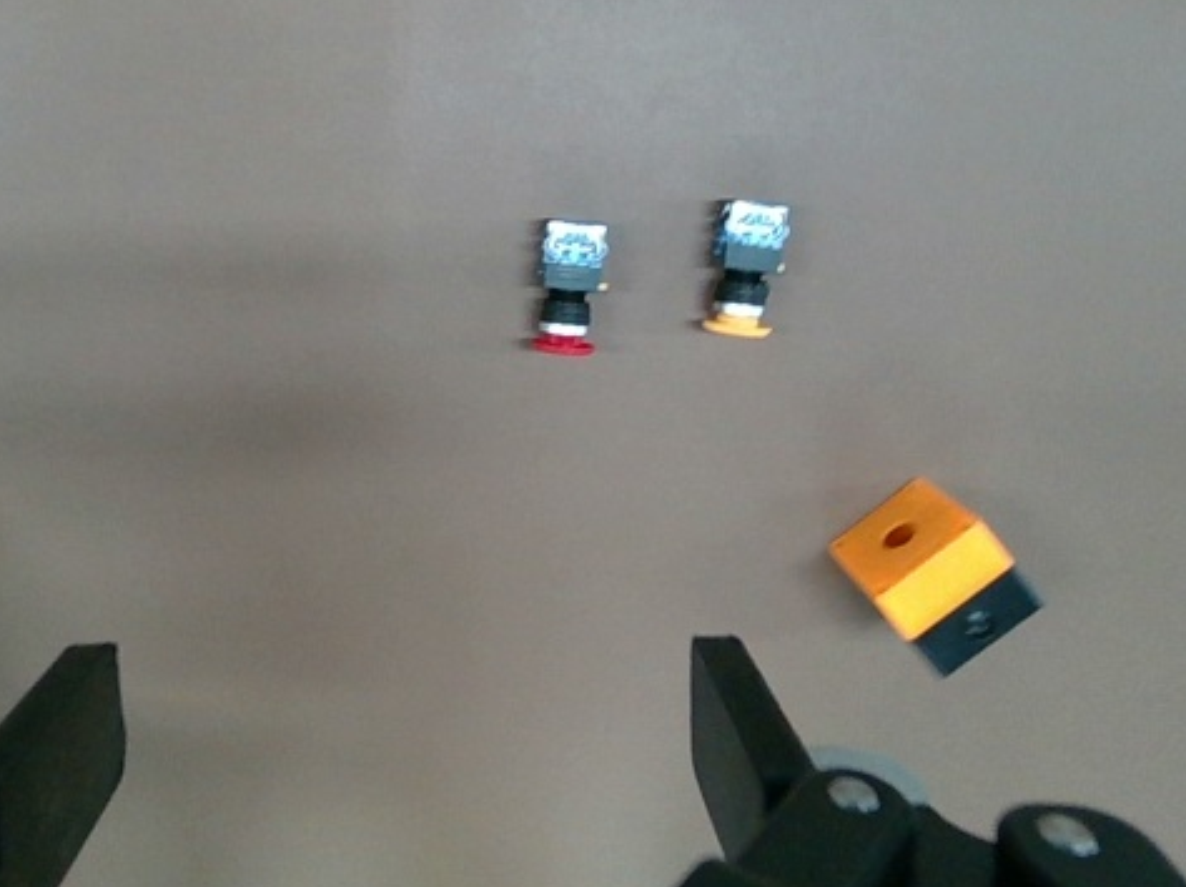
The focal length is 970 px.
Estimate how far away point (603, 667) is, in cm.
62.2
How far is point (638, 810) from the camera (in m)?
0.641
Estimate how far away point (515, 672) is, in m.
0.622
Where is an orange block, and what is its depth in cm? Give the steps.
Position in the image: (918, 552)
Edge pixels: (869, 596), (974, 514)
Apparent size = sqrt((974 - 869)^2 + (596 - 514)^2) = 133 px
True size ≈ 7.4 cm
Distance = focal length * true size / apparent size = 970 * 7.4 / 133 = 54.0 cm
